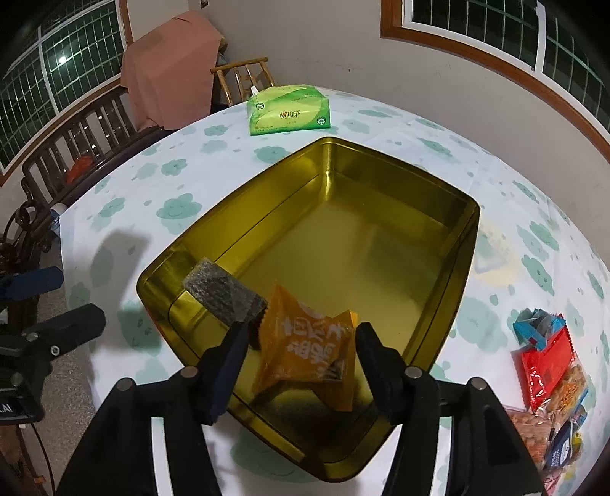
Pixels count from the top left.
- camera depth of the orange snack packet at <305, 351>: 12.0 cm
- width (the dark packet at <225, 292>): 2.7 cm
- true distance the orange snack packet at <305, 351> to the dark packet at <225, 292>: 6.0 cm
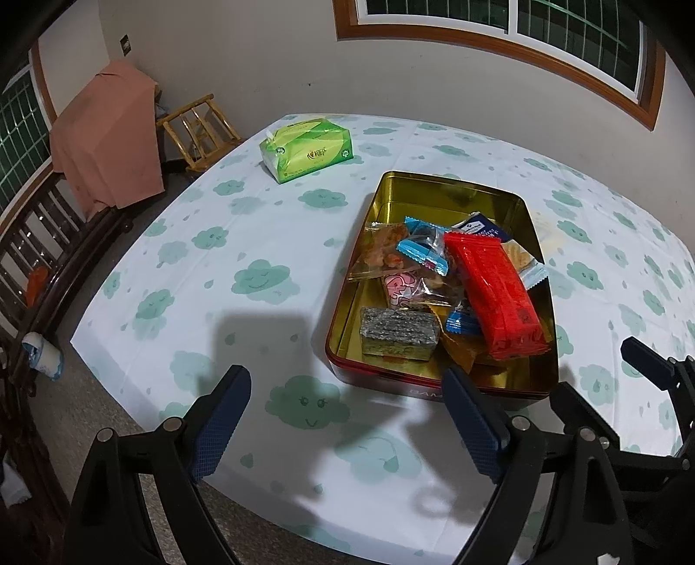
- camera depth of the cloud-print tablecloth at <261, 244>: 31.0 cm
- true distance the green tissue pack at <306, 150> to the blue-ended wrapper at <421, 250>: 27.5 cm
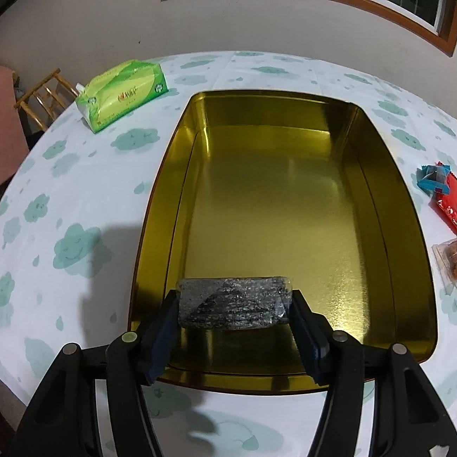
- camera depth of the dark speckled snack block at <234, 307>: 10.4 cm
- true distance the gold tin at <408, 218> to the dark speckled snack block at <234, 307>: 13.3 cm
